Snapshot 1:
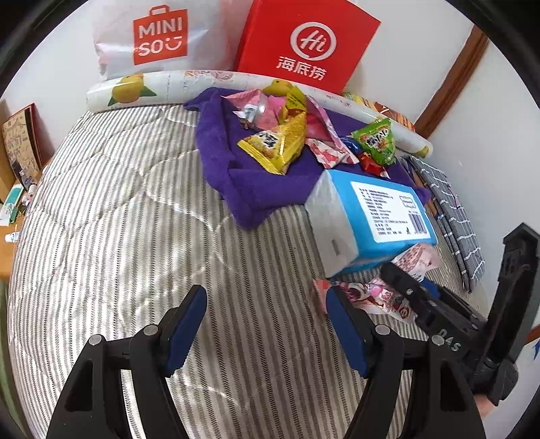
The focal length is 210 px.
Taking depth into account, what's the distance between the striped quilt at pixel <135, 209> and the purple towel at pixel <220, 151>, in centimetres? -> about 10.0 centimeters
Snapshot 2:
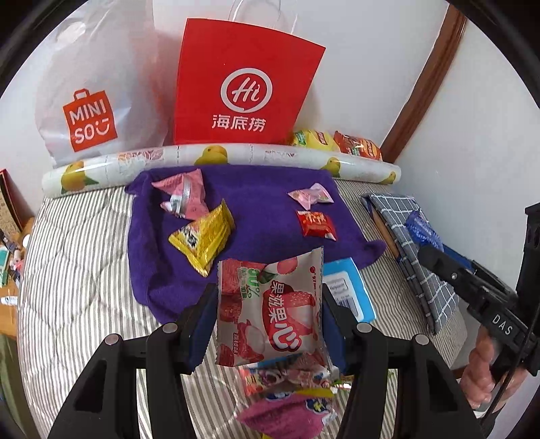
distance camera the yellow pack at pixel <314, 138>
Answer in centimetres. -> about 45.8 centimeters
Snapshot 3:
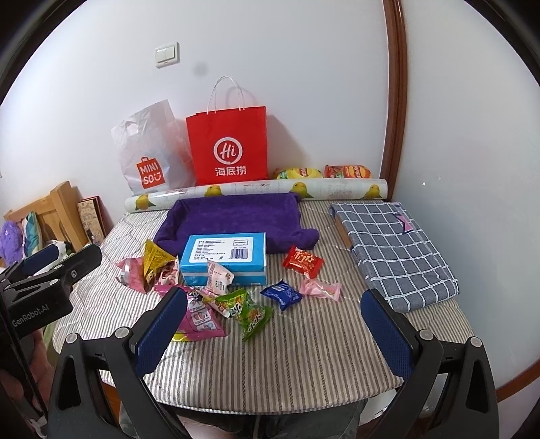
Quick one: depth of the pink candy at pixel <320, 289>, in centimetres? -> about 34.0 centimeters
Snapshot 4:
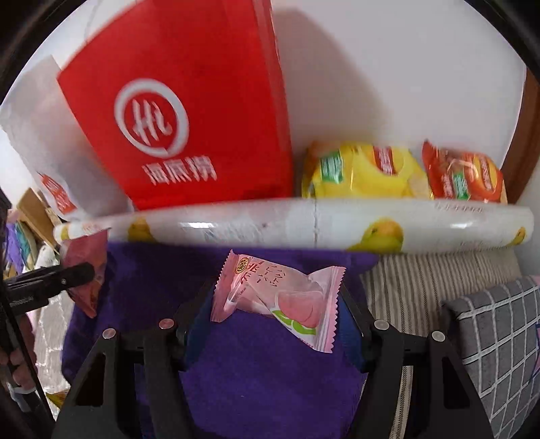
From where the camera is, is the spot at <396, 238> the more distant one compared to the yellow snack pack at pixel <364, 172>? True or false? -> false
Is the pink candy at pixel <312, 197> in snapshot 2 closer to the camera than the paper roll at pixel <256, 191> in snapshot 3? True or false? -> true
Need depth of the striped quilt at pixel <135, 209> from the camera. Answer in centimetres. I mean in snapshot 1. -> about 17.0 centimeters
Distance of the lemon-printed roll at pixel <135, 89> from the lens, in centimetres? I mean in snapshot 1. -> about 21.0 centimeters
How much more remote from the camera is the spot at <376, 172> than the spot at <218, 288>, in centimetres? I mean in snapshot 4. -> about 10.8 centimeters
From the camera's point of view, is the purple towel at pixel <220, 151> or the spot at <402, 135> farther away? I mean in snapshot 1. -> the spot at <402, 135>
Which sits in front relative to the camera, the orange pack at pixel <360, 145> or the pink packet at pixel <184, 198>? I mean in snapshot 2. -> the pink packet
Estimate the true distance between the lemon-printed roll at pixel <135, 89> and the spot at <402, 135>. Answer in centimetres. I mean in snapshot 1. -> about 59.1 centimeters
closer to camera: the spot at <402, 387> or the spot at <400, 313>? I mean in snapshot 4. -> the spot at <402, 387>
